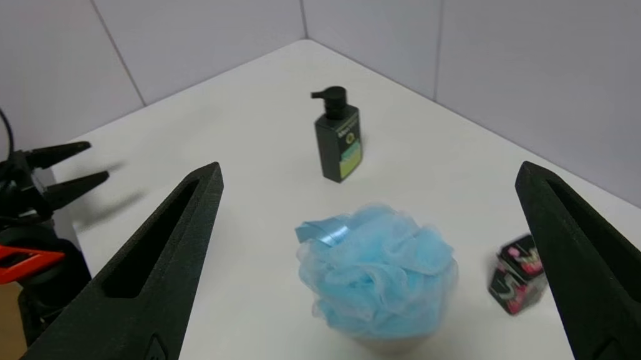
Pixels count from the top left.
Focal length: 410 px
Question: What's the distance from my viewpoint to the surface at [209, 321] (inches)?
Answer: In this image, the depth of the surface at [209, 321] is roughly 18.4in.

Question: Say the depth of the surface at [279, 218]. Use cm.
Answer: The estimated depth of the surface at [279, 218] from the camera is 58.7cm.

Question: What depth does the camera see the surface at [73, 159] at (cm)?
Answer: The depth of the surface at [73, 159] is 72.1cm.

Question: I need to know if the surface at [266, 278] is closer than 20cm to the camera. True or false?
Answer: False

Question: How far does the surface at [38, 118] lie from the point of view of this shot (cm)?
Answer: The depth of the surface at [38, 118] is 70.9cm.

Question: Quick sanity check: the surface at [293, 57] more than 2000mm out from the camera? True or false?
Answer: False

